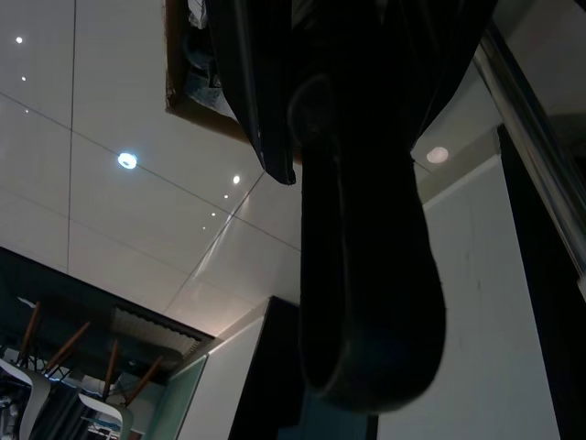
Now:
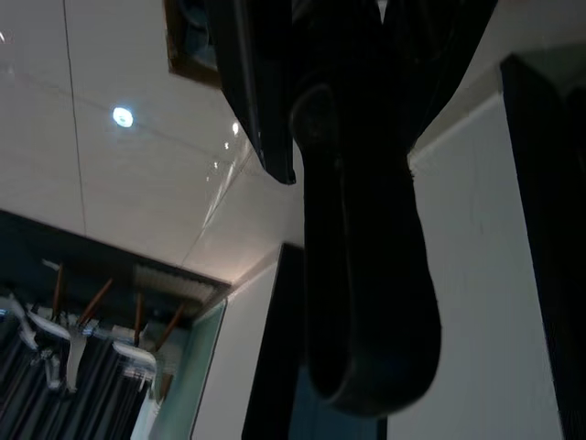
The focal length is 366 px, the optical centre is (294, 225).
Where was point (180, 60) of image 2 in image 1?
[179, 99]
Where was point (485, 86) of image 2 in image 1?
[482, 149]
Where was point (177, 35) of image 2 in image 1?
[180, 75]
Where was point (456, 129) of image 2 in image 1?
[453, 189]
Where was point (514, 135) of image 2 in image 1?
[512, 197]
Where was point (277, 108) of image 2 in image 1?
on the gripper
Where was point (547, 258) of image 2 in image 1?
[553, 326]
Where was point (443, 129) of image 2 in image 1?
[440, 189]
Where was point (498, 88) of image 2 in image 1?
[496, 151]
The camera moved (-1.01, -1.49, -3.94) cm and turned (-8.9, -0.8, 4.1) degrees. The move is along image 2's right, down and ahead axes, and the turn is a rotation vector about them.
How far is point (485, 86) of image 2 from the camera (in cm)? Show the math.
Same point in image 1: (482, 149)
Lens distortion: small
With the camera's turn undone = (482, 149) rotated by (8.9, 0.8, -4.1) degrees = (490, 72)
Parallax in y = 72 - 86 = -14 px
Pixels from centre = 72 - 225 = -153 px
Depth = (focal length * move down - pixels from centre * move ahead) / parallax = (366 * (-1.49) - (-153) * (-3.94)) / (-14) = (-545.34 - 602.82) / (-14) = -1148.16 / (-14) = 82.0 cm
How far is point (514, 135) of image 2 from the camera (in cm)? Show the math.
Same point in image 1: (512, 197)
Lens distortion: small
With the camera's turn undone = (512, 197) rotated by (8.9, 0.8, -4.1) degrees = (520, 122)
Parallax in y = 122 - 135 = -13 px
Pixels from centre = 122 - 225 = -103 px
Depth = (focal length * move down - pixels from centre * move ahead) / parallax = (366 * (-1.49) - (-103) * (-3.94)) / (-13) = (-545.34 - 405.82) / (-13) = -951.16 / (-13) = 73.2 cm
